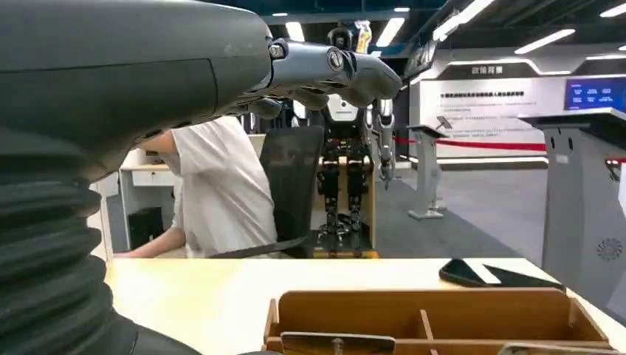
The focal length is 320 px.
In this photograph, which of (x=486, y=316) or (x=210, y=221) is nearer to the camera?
(x=486, y=316)

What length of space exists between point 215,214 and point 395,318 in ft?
2.359

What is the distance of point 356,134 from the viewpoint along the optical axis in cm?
213.8

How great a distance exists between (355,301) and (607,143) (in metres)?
1.375

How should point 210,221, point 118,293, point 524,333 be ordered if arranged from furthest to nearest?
1. point 210,221
2. point 118,293
3. point 524,333

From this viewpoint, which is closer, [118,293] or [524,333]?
[524,333]

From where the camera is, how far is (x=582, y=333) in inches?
7.35

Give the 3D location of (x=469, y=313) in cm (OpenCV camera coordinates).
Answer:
(9.8, 8.4, 19.8)

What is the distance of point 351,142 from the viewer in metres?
2.148

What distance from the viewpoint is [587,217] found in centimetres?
116.4

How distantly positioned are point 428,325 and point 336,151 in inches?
79.83

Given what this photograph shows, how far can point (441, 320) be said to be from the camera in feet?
0.654

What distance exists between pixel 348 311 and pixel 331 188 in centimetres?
205.4

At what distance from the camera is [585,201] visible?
3.795 ft

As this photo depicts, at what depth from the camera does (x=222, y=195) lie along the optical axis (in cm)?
84.7

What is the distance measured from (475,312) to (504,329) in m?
0.021

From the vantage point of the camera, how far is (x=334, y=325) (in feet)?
0.669

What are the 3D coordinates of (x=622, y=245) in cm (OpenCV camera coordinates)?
(113.3, 23.9, 116.0)

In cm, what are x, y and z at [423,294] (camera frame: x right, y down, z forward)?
(6.9, 7.2, 19.9)

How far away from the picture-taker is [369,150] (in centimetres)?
213.7

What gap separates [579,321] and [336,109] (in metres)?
1.872

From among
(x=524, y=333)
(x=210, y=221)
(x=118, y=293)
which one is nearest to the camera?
(x=524, y=333)
